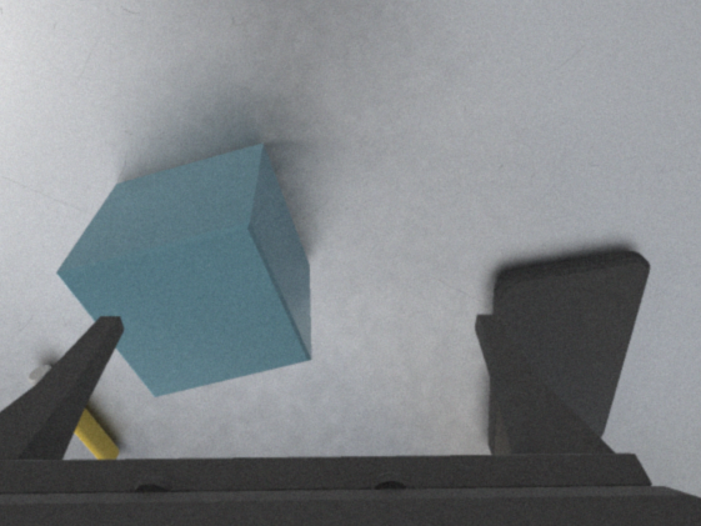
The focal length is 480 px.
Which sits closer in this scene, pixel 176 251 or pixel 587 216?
pixel 176 251

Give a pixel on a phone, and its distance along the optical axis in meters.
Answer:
[571, 330], 0.239 meters

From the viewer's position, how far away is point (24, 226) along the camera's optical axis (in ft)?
0.625

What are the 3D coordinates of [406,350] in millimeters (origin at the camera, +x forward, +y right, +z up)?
(250, 29, -45)

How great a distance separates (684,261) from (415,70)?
0.164m

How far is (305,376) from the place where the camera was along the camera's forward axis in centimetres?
25.5

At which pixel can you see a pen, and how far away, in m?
[85,427], 0.251 m

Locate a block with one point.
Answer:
[198,272]

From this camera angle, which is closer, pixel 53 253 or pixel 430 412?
pixel 53 253

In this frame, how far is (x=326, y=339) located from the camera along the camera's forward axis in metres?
0.240

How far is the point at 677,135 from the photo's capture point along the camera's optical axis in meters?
0.190

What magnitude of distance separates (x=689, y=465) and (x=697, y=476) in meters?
0.022

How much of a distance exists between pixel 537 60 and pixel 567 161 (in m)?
0.044

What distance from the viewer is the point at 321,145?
0.594 feet

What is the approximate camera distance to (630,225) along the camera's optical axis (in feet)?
0.703

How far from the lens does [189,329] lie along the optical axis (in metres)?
0.152

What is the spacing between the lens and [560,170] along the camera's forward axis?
0.641ft

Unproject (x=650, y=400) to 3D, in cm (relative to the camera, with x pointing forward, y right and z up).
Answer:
(29.3, 18.3, -8.4)

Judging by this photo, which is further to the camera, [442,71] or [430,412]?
[430,412]

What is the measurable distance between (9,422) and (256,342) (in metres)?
0.078
